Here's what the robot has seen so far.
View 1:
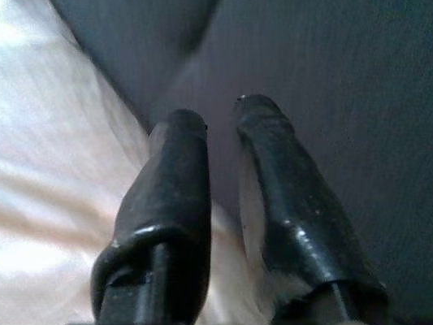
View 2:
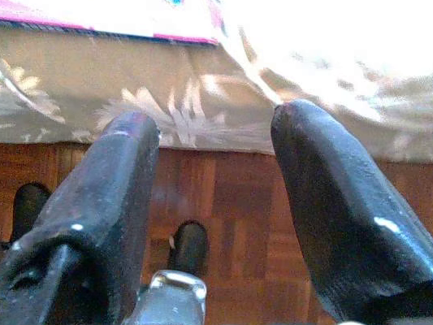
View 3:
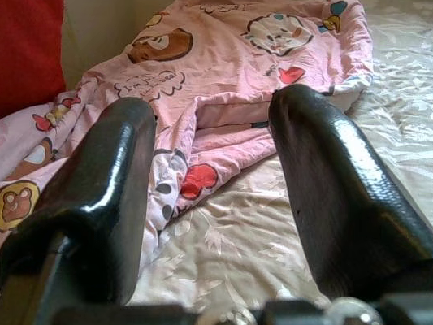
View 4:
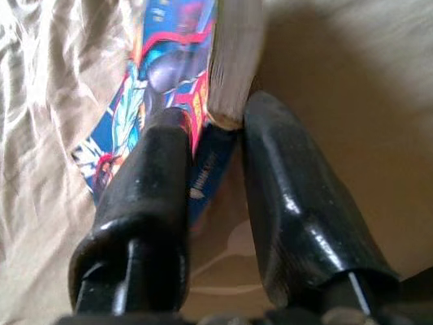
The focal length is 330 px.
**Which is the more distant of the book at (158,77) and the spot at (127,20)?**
The spot at (127,20).

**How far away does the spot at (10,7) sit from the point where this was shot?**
14.8 inches.

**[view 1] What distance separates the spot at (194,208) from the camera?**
2.4 inches.

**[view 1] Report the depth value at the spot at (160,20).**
10.5 inches.

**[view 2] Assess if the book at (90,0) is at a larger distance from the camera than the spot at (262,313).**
No.

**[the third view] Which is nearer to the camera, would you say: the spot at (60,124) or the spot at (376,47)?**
The spot at (60,124).

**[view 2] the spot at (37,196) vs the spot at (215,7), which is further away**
The spot at (37,196).

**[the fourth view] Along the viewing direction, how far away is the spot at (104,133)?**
9.7 inches.

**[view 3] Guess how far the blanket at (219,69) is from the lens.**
30.0 inches.

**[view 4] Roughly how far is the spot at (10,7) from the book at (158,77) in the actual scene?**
13.0 inches.

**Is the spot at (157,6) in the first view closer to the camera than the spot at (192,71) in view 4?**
No.

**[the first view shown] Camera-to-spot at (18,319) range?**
5.5 inches.

